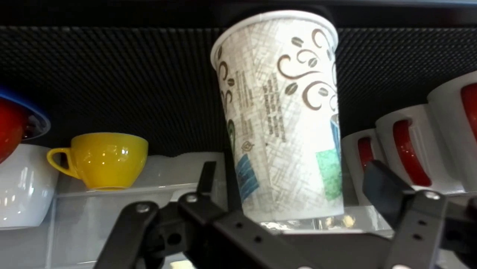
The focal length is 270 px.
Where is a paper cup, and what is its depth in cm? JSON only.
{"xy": [283, 119], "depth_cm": 13.8}
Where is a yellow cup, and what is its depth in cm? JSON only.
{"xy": [109, 158], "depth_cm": 32.6}
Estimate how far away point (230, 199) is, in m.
0.41
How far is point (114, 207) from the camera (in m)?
0.41
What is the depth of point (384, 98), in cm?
28.5
